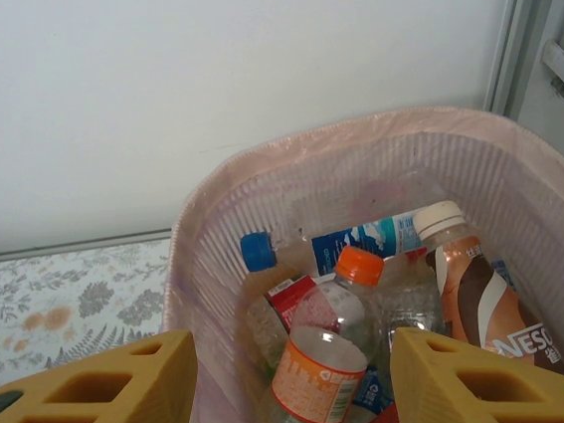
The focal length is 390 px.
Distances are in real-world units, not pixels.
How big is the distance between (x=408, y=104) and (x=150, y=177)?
41.8 cm

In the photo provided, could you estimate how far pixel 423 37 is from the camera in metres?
0.476

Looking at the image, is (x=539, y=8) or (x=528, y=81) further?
(x=528, y=81)

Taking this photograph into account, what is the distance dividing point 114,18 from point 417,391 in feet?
1.685

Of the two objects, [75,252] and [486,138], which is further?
[75,252]

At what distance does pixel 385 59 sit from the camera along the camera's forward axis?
49.7cm

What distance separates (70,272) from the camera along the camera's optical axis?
662 millimetres

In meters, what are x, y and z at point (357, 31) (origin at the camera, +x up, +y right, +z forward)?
(0.220, 0.092, 0.471)

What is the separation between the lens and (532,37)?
0.409m

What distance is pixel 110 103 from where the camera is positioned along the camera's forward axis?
0.542 metres

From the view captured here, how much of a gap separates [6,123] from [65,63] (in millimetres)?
152

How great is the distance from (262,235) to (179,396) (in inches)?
9.02

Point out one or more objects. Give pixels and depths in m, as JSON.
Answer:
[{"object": "bin", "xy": [529, 196], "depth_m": 0.245}]

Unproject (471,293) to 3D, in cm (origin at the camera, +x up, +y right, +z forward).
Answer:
(-5.0, 11.6, 23.5)

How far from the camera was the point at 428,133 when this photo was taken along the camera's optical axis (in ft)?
0.996

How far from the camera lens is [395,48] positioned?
48.6 centimetres

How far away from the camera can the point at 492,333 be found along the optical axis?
8.66 inches

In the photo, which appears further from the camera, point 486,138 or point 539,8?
point 539,8
